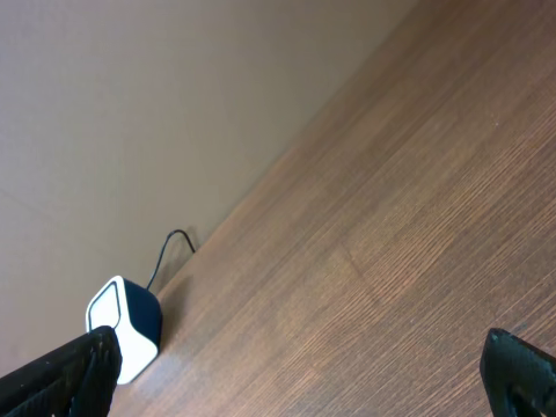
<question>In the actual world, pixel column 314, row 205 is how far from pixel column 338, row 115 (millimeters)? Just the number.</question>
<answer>173</answer>
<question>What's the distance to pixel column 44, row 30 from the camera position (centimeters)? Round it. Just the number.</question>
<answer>50</answer>
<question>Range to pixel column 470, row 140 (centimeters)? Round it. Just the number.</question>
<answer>31</answer>
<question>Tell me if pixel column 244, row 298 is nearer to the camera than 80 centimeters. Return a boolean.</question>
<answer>true</answer>
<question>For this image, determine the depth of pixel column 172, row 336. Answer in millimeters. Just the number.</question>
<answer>516</answer>
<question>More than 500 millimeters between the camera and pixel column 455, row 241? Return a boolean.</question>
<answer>false</answer>
